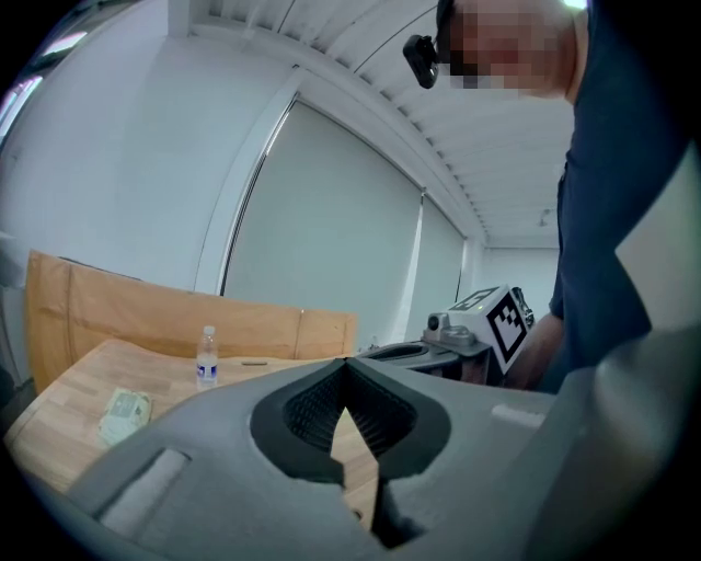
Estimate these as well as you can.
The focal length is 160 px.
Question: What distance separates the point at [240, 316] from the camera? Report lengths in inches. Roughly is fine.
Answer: 27 in

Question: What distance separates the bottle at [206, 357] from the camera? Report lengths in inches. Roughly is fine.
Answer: 15 in

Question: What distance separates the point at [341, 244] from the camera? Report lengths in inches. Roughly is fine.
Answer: 50 in

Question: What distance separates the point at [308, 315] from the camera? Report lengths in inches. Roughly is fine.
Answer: 35 in

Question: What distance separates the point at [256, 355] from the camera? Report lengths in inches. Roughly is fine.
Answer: 28 in

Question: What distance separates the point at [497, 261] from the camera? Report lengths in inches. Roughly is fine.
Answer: 119 in

